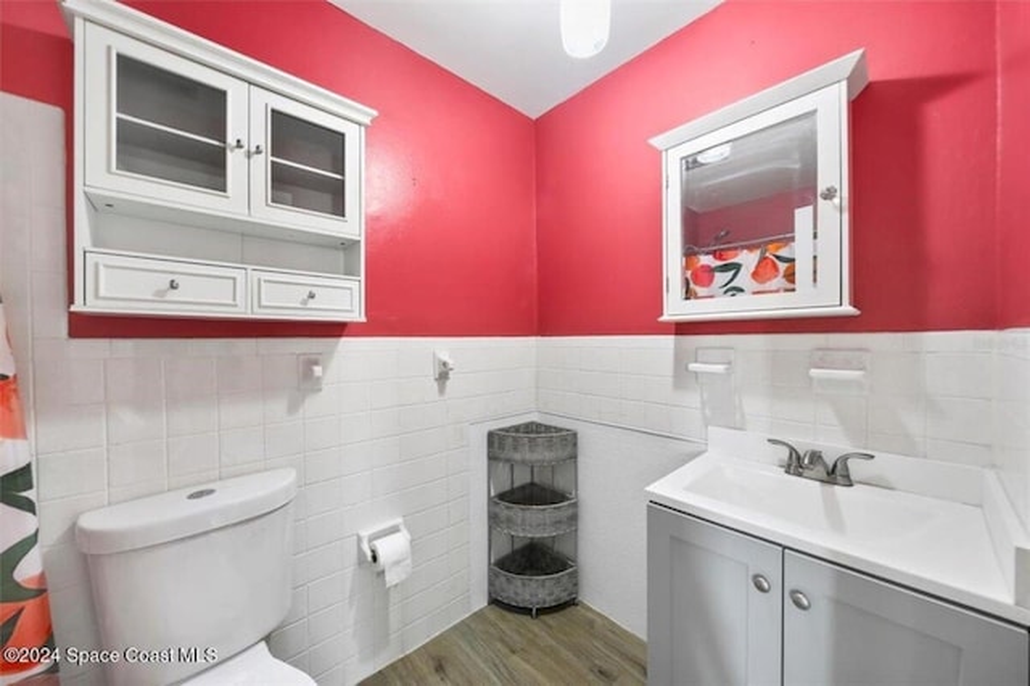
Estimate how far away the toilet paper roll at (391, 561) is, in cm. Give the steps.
Edge pixels: (383, 535), (400, 583)
Physical size ~ 19.0 cm
Size in pixels = sqrt((400 - 383)**2 + (583 - 535)**2) = 51 px
Focal length ~ 390 px
Distance from the camera = focal length * physical size / size in pixels = 390 * 19.0 / 51 = 145.3 cm
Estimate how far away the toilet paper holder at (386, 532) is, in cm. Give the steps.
Edge pixels: (359, 551), (408, 530)
Physical size ~ 20.6 cm
Size in pixels = sqrt((408 - 359)**2 + (551 - 530)**2) = 53 px
Distance from the camera = focal length * physical size / size in pixels = 390 * 20.6 / 53 = 151.6 cm
